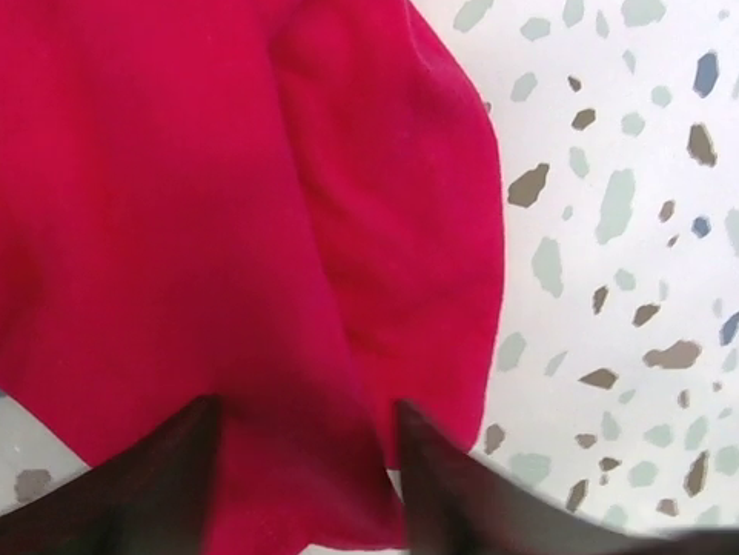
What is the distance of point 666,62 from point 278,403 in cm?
18.6

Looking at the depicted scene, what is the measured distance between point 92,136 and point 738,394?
274 mm

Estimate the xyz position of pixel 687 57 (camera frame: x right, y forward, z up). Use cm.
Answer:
(11.6, 22.8, 8.0)

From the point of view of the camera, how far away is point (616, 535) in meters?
0.070

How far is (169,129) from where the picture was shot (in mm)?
118

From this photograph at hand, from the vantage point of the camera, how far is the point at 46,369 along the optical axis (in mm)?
136

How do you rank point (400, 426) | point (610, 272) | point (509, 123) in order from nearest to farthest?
point (400, 426) → point (509, 123) → point (610, 272)

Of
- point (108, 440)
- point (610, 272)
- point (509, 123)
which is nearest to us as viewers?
point (108, 440)

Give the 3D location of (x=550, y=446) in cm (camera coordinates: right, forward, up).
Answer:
(6.8, 22.5, -6.4)

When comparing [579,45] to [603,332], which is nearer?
[579,45]

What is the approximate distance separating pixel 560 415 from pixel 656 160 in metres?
0.101

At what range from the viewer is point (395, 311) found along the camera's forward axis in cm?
16.3

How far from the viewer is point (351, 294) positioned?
0.518 feet

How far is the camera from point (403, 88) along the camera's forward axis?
0.154m

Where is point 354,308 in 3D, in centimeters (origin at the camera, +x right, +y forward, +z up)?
(-0.4, 16.0, -0.8)

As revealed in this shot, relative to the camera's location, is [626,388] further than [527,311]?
Yes

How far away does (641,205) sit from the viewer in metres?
0.228

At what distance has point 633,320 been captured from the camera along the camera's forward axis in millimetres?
234

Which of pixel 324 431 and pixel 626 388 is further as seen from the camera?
pixel 626 388

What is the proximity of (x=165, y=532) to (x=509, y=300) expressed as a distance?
0.473ft

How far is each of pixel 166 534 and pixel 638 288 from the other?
198 millimetres

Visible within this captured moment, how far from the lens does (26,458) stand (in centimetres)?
14.8

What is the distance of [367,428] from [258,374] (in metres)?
0.031
